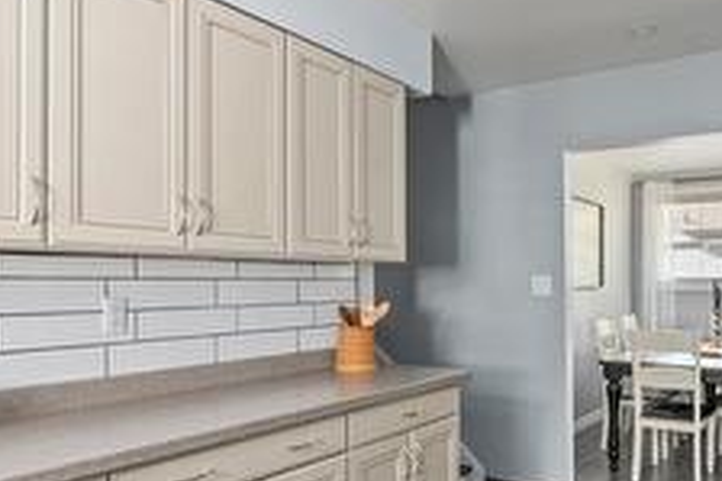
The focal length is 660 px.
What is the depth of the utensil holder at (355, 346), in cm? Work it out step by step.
Edges: (355, 325), (355, 375)
True size ≈ 20.5 cm
Size in the image = 375 - 325 = 50 px
Distance from the camera = focal length * true size / size in the image = 660 * 20.5 / 50 = 270.6 cm
